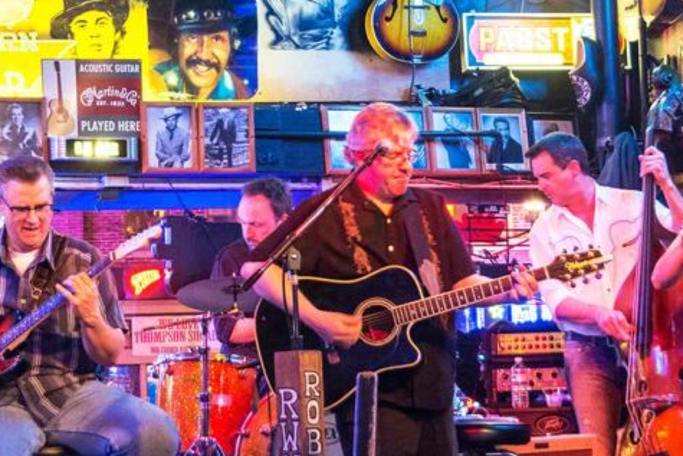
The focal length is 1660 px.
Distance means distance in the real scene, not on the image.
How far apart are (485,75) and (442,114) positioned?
0.68 m

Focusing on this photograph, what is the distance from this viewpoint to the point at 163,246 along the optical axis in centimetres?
871

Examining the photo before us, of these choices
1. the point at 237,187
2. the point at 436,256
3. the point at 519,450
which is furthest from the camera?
the point at 237,187

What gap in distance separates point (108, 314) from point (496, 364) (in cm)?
290

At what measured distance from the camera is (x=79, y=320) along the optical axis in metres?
5.90

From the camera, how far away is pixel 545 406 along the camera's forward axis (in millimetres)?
8421

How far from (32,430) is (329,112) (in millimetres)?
4372

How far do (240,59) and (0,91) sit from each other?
1.48m

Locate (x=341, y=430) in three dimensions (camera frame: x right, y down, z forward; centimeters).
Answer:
(0, 67, 556)

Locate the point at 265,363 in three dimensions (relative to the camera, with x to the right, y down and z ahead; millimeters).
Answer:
(-263, 465, 5746)

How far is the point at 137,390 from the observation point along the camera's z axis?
8.78m

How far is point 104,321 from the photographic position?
19.1 ft

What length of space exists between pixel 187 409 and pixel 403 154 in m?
2.88

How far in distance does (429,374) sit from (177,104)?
404cm

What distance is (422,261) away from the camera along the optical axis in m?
5.57

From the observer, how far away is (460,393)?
317 inches

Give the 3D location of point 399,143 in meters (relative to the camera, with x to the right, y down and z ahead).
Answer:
(0.19, -0.28, 5.56)

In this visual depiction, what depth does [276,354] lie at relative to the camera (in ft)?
16.4

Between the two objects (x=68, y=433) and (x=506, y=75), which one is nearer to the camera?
(x=68, y=433)

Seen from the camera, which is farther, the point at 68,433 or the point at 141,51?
the point at 141,51

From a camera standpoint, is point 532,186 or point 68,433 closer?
point 68,433

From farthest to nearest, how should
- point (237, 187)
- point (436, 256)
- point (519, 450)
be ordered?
point (237, 187), point (519, 450), point (436, 256)

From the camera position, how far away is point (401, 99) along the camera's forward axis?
10.4m
